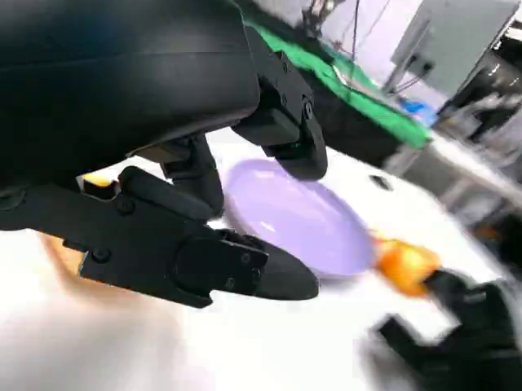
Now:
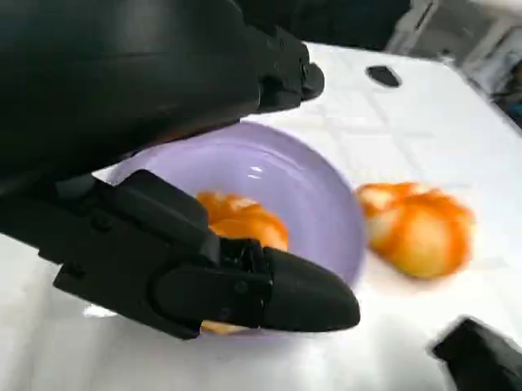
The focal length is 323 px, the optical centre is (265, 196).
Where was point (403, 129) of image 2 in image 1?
[394, 215]
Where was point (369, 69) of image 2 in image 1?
[370, 176]
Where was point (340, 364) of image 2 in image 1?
[357, 316]
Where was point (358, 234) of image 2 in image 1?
[369, 249]
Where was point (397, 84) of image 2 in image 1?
[390, 189]
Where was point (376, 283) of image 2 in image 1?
[378, 286]
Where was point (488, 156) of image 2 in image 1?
[453, 250]
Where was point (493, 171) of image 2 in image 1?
[457, 259]
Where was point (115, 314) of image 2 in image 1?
hidden
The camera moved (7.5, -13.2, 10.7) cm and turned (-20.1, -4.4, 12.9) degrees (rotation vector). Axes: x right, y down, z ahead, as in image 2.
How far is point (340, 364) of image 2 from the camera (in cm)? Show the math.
In image 1: (357, 316)
Lens distortion: small
Without the rotation = (357, 316) rotated by (20.1, 4.4, -12.9) degrees = (390, 175)
Shift in y = 175 - 364 = -189 px
Pixels from centre = 175 - 196 = -21 px
Depth = (focal length * move down - pixels from centre * move ahead) / shift = (323 * (-13.2) - (-21) * 10.7) / (-189) = (-4263.6 - (-224.7)) / (-189) = -4038.9 / (-189) = 21.4 cm
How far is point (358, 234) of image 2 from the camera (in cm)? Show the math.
In image 1: (369, 249)
Lens distortion: small
Without the rotation = (369, 249) rotated by (20.1, 4.4, -12.9) degrees = (396, 106)
Shift in y = 106 - 234 = -128 px
Pixels from centre = 106 - 196 = -90 px
Depth = (focal length * move down - pixels from centre * move ahead) / shift = (323 * (-13.2) - (-90) * 10.7) / (-128) = (-4263.6 - (-963)) / (-128) = -3300.6 / (-128) = 25.8 cm
